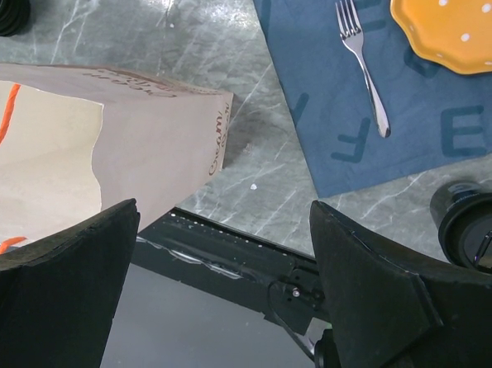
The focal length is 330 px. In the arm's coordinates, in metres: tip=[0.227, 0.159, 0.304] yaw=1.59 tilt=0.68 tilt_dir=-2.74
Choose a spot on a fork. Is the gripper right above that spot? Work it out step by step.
Fork: pixel (351, 33)
Going straight down, the gripper lands at: (296, 128)
Error right in the picture ≈ 0.058 m
Error up in the picture ≈ 0.111 m
Picture right, in the arm's axes = (cos(yaw), sin(yaw)) = (cos(1.59), sin(1.59)) = (-0.019, 1.000)
Picture up, in the arm's axes = (-sin(yaw), cos(yaw)) = (-1.000, -0.019)
Move = error right × picture right + error up × picture up = 0.058 × (-0.019, 1.000) + 0.111 × (-1.000, -0.019) = (-0.112, 0.056) m
New position = tip + move = (0.227, 0.159) + (-0.112, 0.056) = (0.115, 0.215) m
Length of the move = √((-0.112)² + 0.056²) = 0.125 m
Lined up (within 0.02 m)? 0.125 ≥ 0.02, so no
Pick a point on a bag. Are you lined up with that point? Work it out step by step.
Bag: pixel (160, 144)
Going straight down, the gripper lands at: (296, 128)
Error right in the picture ≈ -0.088 m
Error up in the picture ≈ 0.009 m, ignoring height (the point only appears below the landing spot because of the viewpoint)
Picture right, in the arm's axes = (cos(yaw), sin(yaw)) = (cos(1.59), sin(1.59)) = (-0.019, 1.000)
Picture up, in the arm's axes = (-sin(yaw), cos(yaw)) = (-1.000, -0.019)
Move = error right × picture right + error up × picture up = -0.088 × (-0.019, 1.000) + 0.009 × (-1.000, -0.019) = (-0.007, -0.088) m
New position = tip + move = (0.227, 0.159) + (-0.007, -0.088) = (0.220, 0.071) m
Length of the move = √((-0.007)² + (-0.088)²) = 0.088 m
Lined up (within 0.02 m)? 0.088 ≥ 0.02, so no
